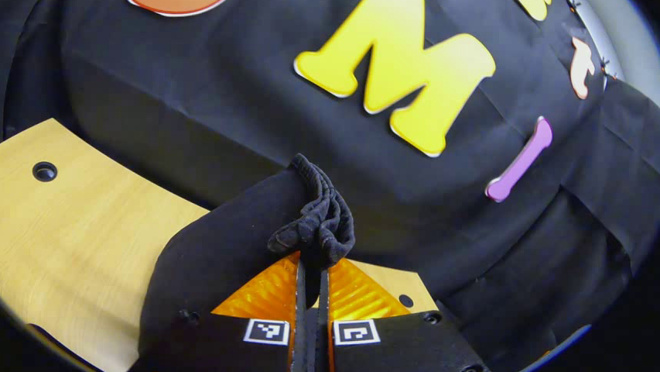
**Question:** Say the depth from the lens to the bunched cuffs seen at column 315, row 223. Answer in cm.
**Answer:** The camera is 13.5 centimetres from the bunched cuffs seen at column 315, row 223.

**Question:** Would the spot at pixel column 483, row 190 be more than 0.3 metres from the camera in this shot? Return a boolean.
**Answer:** True

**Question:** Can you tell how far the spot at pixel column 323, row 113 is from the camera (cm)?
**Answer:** Depth: 39.3 centimetres.

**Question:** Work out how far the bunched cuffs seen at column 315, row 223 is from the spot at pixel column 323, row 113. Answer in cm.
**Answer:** 30.3 centimetres or so.

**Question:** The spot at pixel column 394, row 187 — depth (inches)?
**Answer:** It's roughly 19.5 inches from the lens.

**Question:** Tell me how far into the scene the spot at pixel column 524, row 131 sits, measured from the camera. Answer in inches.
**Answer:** About 19.6 inches.

